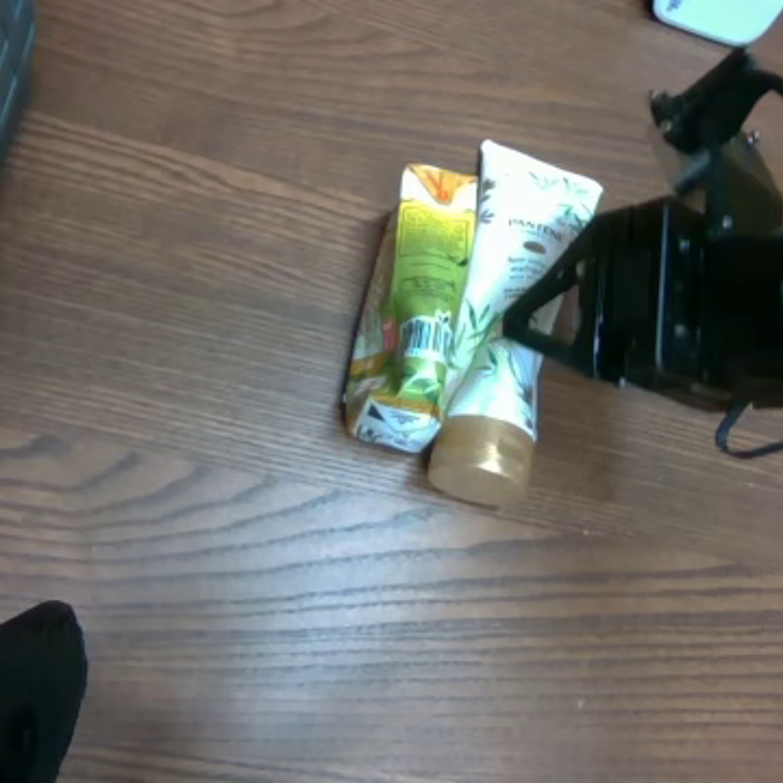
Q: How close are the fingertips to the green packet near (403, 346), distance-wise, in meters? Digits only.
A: 0.223
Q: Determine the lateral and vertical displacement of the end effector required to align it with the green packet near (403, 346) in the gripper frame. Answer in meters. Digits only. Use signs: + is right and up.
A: -0.017, -0.046
